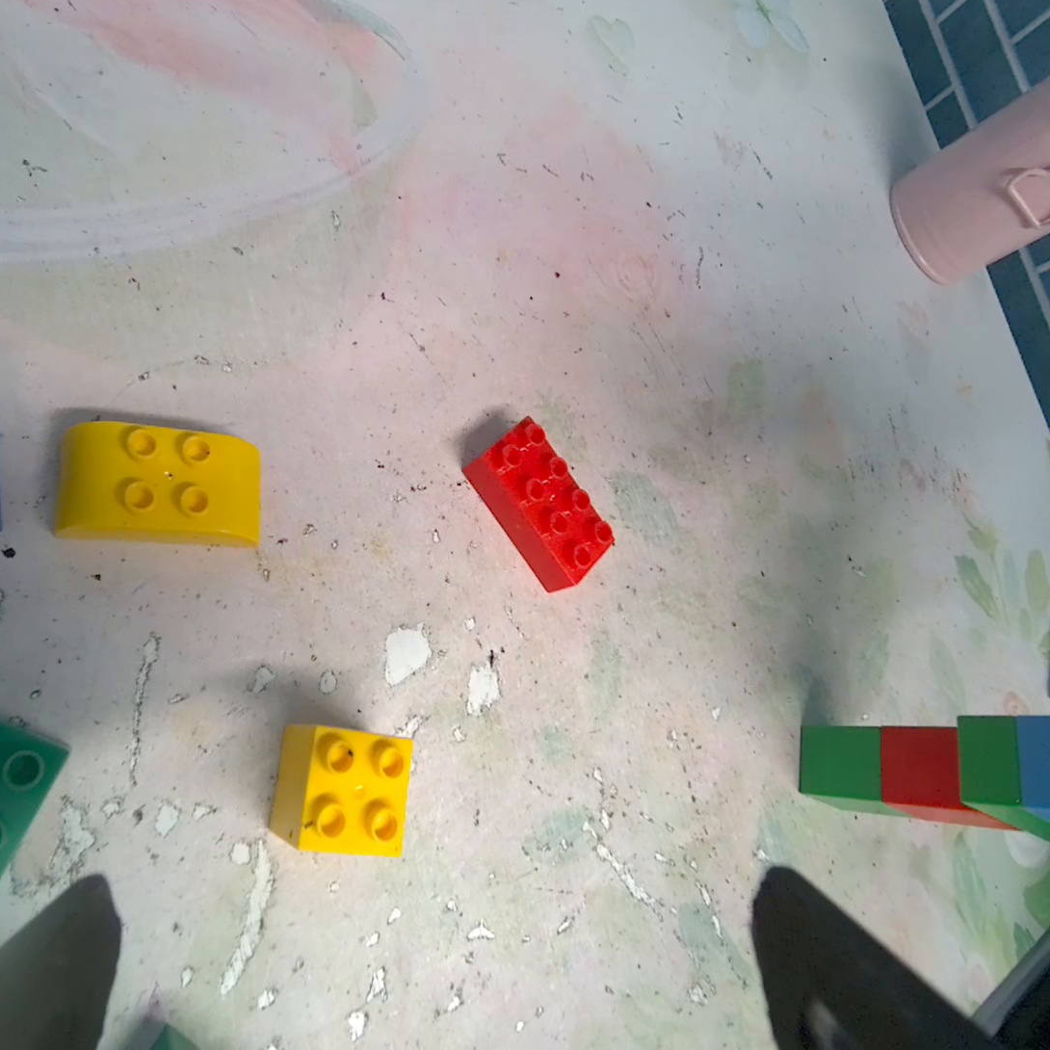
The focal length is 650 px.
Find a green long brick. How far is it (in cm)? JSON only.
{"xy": [985, 734], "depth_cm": 25.2}
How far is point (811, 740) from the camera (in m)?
0.321
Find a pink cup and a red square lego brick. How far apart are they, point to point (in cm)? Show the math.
Pink cup: at (1030, 172), depth ≈ 44.8 cm
Red square lego brick: at (523, 482), depth ≈ 26.5 cm
Difference in the image plane ≈ 42.9 cm
Depth difference = 44.8 - 26.5 = 18.3 cm
Straight-line distance = √(difference in the image plane² + depth difference²) = √(42.9² + 18.3²) = 46.6 cm
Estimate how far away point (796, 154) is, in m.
0.468
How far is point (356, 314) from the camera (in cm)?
27.3
